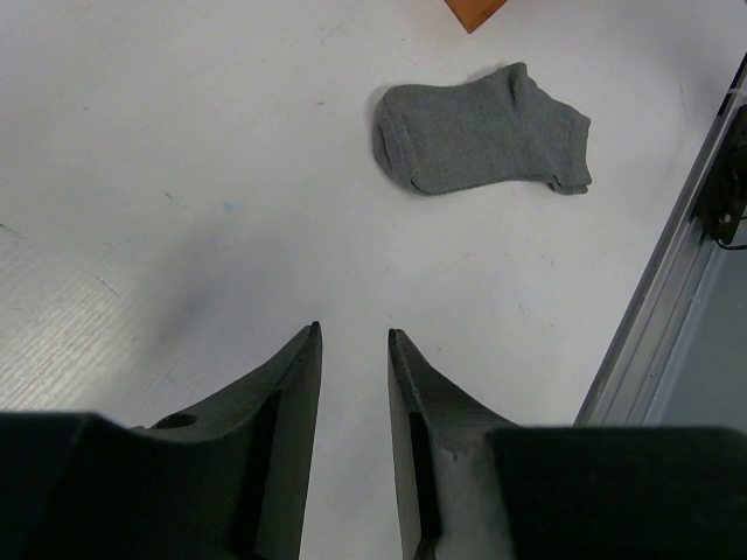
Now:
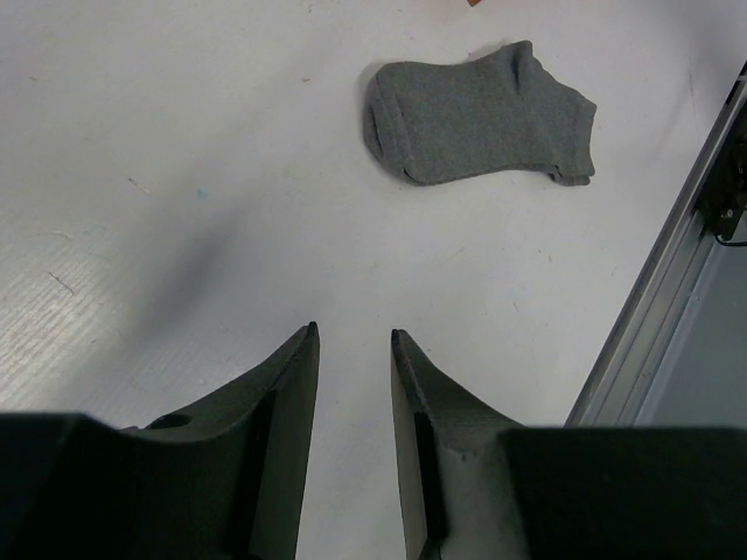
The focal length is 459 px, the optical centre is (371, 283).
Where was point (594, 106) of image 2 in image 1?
[588, 120]
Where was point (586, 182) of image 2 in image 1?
[584, 191]
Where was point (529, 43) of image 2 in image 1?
[523, 65]
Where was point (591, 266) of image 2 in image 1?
[593, 270]
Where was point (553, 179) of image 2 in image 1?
[552, 188]
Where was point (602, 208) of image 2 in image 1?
[601, 215]
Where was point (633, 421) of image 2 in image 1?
[641, 420]
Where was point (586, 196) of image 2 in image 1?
[585, 204]
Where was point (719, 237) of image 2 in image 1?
[720, 241]
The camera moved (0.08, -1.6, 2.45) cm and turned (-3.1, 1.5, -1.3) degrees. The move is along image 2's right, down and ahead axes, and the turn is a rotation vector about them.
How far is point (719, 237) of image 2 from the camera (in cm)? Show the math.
Same point in image 1: (720, 241)
Lens distortion: small
With the camera's turn undone = (720, 241) rotated by (3.1, -1.5, 1.3) degrees = (704, 225)
Shift in x = 704 - 719 = -15 px
Pixels from centre = 704 - 371 = 333 px
Depth = (focal length · move right - pixels from centre · move ahead) / shift = (459 · 0.08 - 333 · 2.45) / (-15) = (36.72 - 815.85) / (-15) = -779.13 / (-15) = 51.9 cm
